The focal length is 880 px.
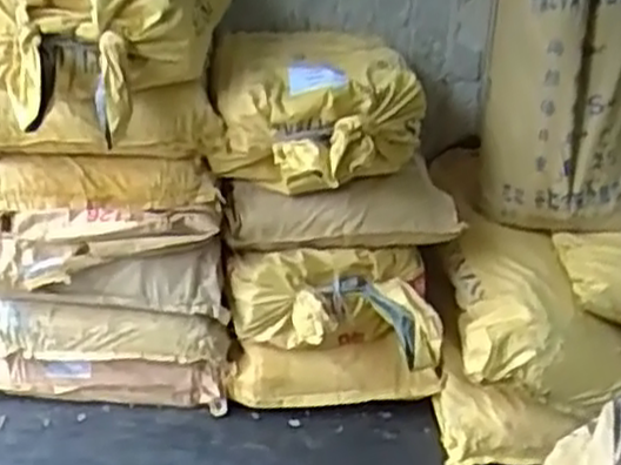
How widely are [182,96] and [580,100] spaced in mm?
746

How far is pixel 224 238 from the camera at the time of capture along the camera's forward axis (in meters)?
1.655

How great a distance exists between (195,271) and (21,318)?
0.348 m

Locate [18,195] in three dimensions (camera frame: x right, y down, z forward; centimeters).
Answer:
(-54.1, -6.8, 162.3)

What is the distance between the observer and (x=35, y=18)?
146.3 centimetres

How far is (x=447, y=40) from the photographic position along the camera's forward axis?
6.457ft

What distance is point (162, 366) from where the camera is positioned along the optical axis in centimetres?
172.9

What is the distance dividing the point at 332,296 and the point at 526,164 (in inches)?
18.51

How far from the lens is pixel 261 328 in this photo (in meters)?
1.696

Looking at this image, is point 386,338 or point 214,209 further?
point 386,338

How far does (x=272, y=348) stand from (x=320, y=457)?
228 millimetres

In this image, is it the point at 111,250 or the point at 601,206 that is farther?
the point at 601,206

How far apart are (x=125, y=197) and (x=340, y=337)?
1.615ft

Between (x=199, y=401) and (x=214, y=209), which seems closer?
(x=214, y=209)

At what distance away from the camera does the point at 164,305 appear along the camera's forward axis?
1671 mm

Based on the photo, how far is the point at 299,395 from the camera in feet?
5.765

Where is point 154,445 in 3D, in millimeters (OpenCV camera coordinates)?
(-301, 412, 1691)

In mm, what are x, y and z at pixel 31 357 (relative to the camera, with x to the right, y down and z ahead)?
(-542, 243, 1698)

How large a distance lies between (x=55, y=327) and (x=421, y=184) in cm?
74.4

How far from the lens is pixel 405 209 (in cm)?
163.3

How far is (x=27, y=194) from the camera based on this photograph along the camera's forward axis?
1631 millimetres
